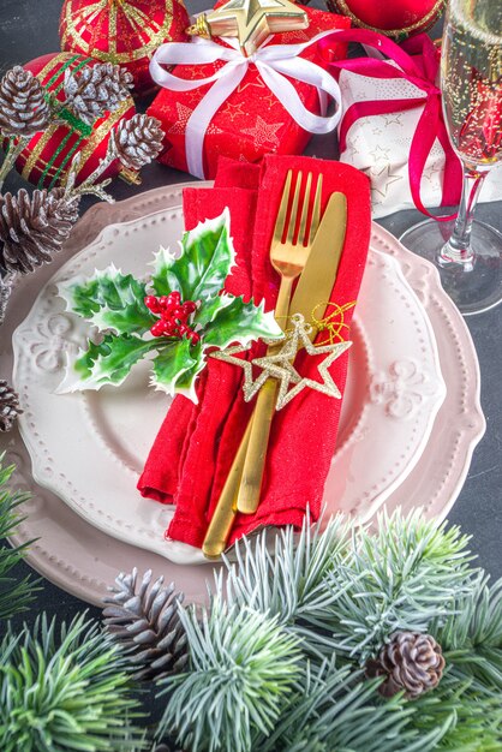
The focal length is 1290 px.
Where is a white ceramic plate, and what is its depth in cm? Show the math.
Location: (136, 413)
Opposite edges: (24, 406), (442, 388)
Size in pixels = sqrt((442 - 24)**2 + (406 - 388)**2) = 418 px
Real size ~ 25.2 cm
Depth = focal length * real size / size in pixels = 1290 * 25.2 / 418 = 77.8 cm
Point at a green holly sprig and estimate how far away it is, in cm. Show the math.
Location: (137, 320)
Opposite edges: (60, 387), (233, 264)
Size in pixels = sqrt((233 - 60)**2 + (387 - 264)**2) = 212 px
Real size ~ 12.7 cm
Depth = focal length * real size / size in pixels = 1290 * 12.7 / 212 = 77.3 cm
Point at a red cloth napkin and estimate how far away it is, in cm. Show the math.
Location: (221, 394)
Opposite edges: (232, 542), (297, 160)
Size in pixels = sqrt((297 - 232)**2 + (542 - 160)**2) = 387 px
Real size ~ 22.6 cm
Depth = focal length * real size / size in pixels = 1290 * 22.6 / 387 = 75.3 cm
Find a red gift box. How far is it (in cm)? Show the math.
Location: (244, 107)
Opposite edges: (160, 157), (345, 47)
Size in pixels = sqrt((345 - 160)**2 + (157 - 47)**2) = 215 px
Real size ~ 15.1 cm
Depth = focal length * real size / size in pixels = 1290 * 15.1 / 215 = 90.6 cm
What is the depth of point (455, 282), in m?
0.889
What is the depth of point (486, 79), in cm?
73.9
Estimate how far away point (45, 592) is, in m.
0.746
